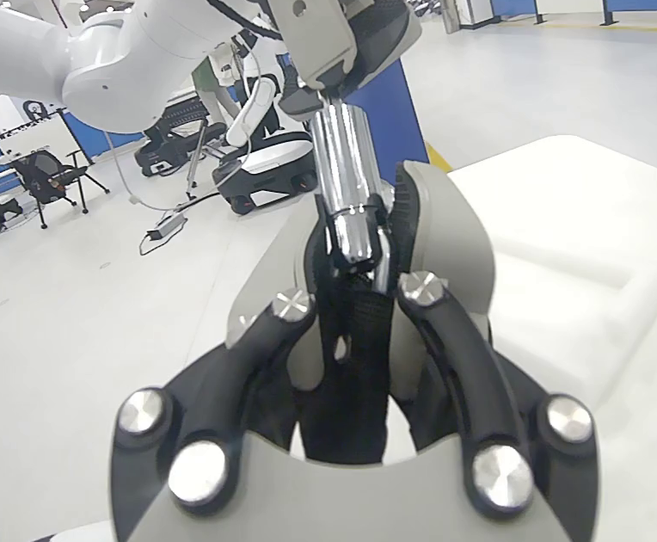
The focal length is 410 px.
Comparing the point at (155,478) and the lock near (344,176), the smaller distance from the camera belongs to the point at (155,478).
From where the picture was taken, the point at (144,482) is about 0.070 m away.
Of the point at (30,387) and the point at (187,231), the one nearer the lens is the point at (30,387).
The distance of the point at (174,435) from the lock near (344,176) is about 0.072 m.
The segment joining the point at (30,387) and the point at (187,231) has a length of 1.405 m.
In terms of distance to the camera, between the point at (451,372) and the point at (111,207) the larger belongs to the point at (111,207).
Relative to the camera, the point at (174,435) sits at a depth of 0.077 m.
